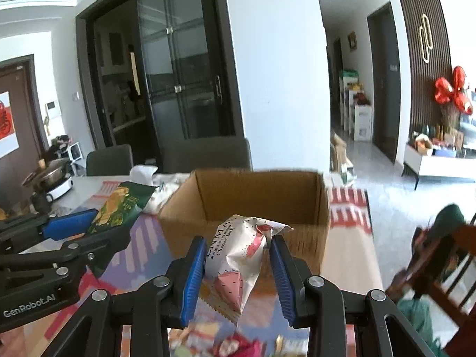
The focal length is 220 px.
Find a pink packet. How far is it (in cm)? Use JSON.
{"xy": [235, 251], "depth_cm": 9.6}
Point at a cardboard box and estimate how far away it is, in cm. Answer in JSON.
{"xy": [293, 198], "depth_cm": 37.1}
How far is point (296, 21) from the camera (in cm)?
101.4
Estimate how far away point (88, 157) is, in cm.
101.5
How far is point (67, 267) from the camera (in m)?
0.08
